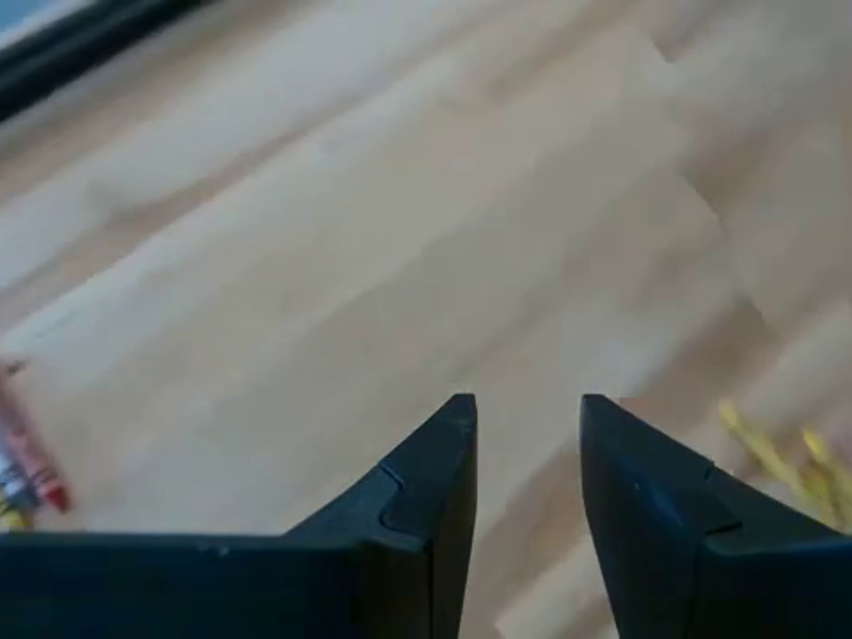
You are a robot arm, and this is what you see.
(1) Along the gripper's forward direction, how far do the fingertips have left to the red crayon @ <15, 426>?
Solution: The forward distance from the fingertips along the tool axis to the red crayon @ <15, 426> is 14.2 cm.
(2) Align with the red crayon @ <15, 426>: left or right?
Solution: Horizontally, the red crayon @ <15, 426> is offset from the gripper to the left.
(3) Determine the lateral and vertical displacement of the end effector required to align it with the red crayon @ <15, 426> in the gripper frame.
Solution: In the end effector's frame, pointing the fingers straight at the red crayon @ <15, 426> calls for a shift of 23.4 cm left and 8.4 cm down.
